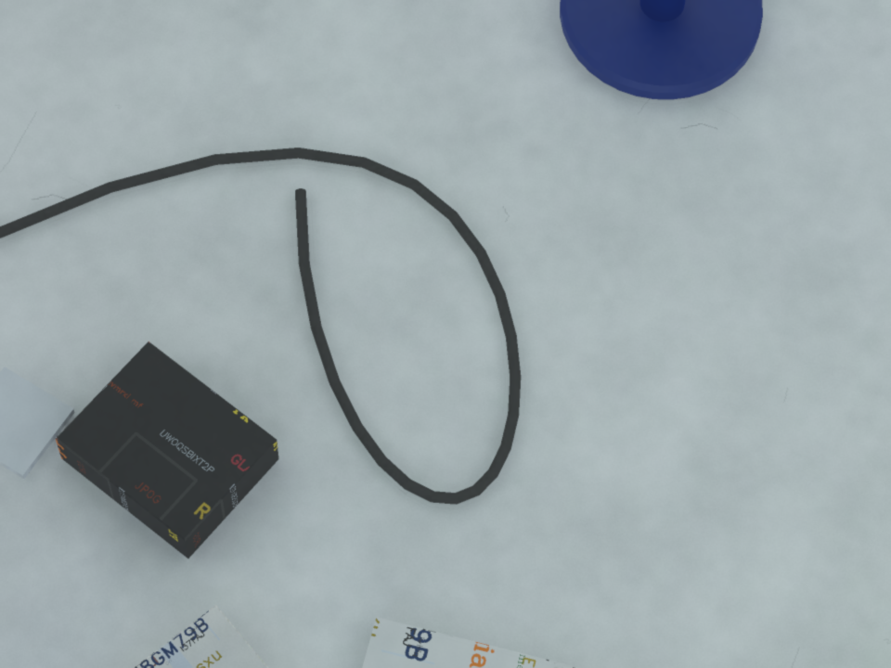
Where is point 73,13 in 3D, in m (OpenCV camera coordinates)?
(-0.224, -0.193, 1.517)

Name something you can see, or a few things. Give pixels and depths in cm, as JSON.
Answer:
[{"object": "box", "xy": [168, 449], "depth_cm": 136.5}]

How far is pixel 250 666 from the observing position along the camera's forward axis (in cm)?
131.3

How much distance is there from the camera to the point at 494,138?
4.875ft

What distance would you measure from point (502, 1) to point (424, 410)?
275 millimetres

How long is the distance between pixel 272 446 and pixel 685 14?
1.226ft

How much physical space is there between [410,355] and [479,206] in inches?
4.09

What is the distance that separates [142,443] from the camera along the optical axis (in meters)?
1.37

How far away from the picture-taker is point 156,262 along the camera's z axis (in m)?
1.45

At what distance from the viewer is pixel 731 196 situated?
4.832 feet

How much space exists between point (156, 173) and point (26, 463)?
192 mm

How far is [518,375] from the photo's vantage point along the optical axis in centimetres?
141.4

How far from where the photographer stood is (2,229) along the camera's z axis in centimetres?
144.6

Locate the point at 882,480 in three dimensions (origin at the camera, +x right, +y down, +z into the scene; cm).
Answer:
(24.2, 8.1, 139.8)

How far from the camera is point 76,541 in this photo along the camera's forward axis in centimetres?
137.3

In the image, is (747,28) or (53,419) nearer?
(53,419)

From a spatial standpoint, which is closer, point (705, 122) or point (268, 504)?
point (268, 504)
